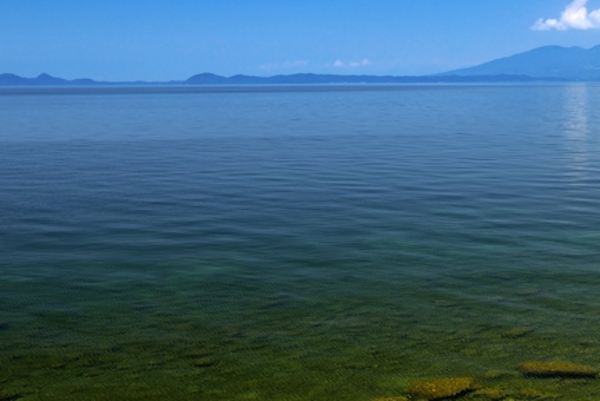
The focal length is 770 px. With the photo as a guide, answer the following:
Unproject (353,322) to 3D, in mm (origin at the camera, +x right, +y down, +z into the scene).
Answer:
(1346, 2923, 18653)

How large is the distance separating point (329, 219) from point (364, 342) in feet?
50.1

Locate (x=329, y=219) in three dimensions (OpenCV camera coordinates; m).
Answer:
(1.35, 0.77, 32.34)

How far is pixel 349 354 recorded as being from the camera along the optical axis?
16520 mm

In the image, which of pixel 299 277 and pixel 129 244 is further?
pixel 129 244

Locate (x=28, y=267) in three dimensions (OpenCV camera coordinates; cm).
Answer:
(-814, 201, 2595)

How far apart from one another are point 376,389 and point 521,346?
365cm

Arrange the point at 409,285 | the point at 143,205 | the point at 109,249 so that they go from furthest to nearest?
the point at 143,205
the point at 109,249
the point at 409,285

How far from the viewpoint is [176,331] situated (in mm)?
19028

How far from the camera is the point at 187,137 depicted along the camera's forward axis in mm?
80316

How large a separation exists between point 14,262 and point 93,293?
5.31 metres

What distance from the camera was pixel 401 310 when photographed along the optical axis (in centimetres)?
1937

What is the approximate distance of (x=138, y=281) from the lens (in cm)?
2389

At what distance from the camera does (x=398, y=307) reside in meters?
19.6

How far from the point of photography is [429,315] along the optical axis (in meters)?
18.7

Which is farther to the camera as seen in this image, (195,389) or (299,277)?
(299,277)

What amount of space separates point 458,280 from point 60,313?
34.3ft

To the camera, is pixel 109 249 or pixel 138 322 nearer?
pixel 138 322

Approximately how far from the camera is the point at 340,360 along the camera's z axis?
53.3 feet

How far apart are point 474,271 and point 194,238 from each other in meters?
11.4

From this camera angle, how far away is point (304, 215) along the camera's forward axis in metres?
33.5

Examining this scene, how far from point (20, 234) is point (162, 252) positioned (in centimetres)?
680

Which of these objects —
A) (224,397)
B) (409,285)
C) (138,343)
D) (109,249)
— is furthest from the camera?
(109,249)
